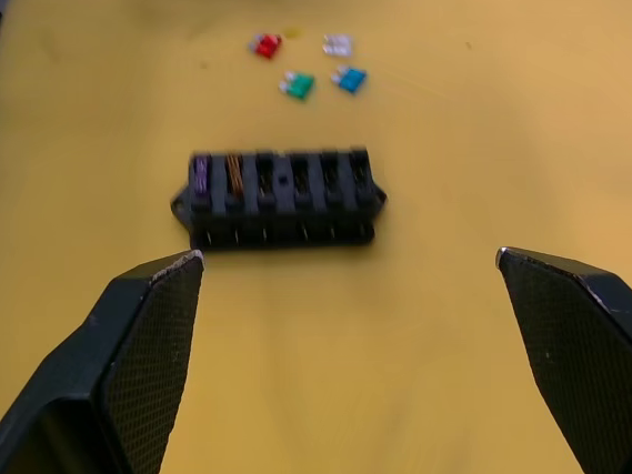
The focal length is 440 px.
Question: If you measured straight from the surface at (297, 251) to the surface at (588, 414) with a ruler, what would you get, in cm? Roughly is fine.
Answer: Around 16 centimeters.

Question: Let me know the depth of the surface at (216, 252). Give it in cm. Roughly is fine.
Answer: Around 22 centimeters.

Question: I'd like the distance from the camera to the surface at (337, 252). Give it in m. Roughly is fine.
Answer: Around 0.23 meters.

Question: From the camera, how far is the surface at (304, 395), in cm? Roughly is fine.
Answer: Around 19 centimeters.

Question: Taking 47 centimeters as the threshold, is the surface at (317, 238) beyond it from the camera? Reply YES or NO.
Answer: NO.

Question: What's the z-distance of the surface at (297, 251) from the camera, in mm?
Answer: Around 224 millimeters.

